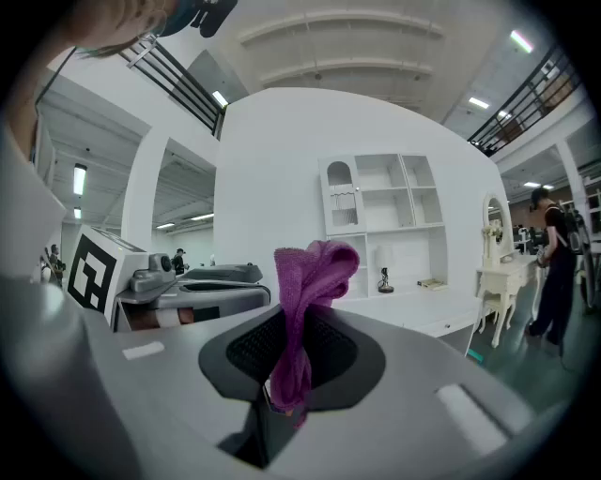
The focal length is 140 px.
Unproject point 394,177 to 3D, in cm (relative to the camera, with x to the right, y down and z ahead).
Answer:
(87.2, -52.2, 108.6)

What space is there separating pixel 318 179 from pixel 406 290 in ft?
4.187

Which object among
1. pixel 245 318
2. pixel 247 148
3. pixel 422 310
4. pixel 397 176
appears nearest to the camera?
pixel 245 318

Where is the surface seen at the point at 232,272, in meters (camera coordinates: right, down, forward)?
(-0.452, 0.256, 0.905)

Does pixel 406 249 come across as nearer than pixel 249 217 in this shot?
Yes

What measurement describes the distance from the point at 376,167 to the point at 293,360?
1.517 metres

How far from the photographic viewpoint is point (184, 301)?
8.5 centimetres

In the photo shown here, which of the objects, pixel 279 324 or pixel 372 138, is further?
pixel 372 138

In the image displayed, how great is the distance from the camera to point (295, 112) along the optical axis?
1.466 metres

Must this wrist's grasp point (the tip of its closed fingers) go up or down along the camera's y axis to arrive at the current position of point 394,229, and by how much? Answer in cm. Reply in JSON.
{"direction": "up", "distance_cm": 9.8}

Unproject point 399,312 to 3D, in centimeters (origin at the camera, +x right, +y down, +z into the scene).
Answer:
(59.8, 45.9, 67.2)

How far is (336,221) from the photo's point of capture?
1.027 metres

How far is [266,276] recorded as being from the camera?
1.405 metres

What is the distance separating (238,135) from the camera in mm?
1636

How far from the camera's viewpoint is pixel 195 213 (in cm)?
366.6

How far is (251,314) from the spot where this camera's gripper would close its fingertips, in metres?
0.033

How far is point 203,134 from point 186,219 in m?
3.670

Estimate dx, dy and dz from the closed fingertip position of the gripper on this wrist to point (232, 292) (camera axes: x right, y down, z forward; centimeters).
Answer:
(-5.0, -0.4, 0.5)

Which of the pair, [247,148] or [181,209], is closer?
[247,148]

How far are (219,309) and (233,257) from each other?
157.4 centimetres

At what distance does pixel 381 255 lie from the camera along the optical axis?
101.6 centimetres

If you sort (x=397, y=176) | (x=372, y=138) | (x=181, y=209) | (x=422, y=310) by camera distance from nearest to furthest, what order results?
(x=422, y=310)
(x=397, y=176)
(x=372, y=138)
(x=181, y=209)

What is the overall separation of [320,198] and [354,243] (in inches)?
20.74

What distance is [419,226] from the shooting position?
893mm

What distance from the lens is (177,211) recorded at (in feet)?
11.061

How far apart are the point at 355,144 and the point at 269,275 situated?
5.332 feet

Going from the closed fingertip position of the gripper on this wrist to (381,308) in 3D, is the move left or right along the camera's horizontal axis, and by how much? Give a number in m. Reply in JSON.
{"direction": "right", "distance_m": 0.536}
